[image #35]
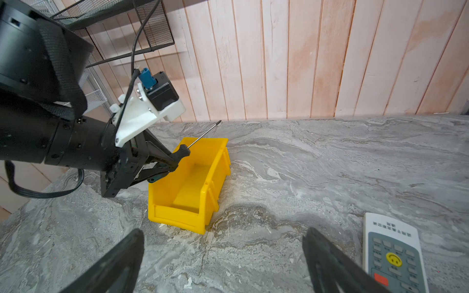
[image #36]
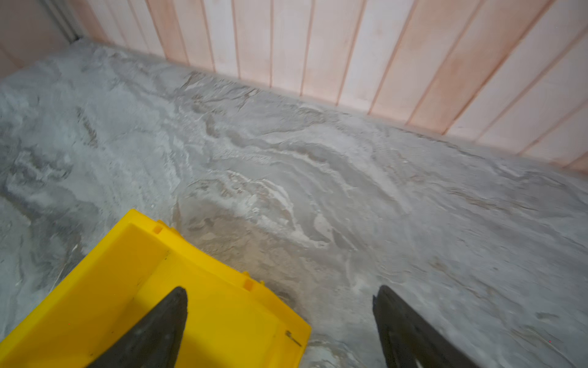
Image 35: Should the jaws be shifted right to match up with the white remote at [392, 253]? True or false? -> true
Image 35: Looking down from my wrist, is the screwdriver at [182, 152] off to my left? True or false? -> true
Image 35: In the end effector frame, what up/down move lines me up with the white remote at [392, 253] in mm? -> 124 millimetres down
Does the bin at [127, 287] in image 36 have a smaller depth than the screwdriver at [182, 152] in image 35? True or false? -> true
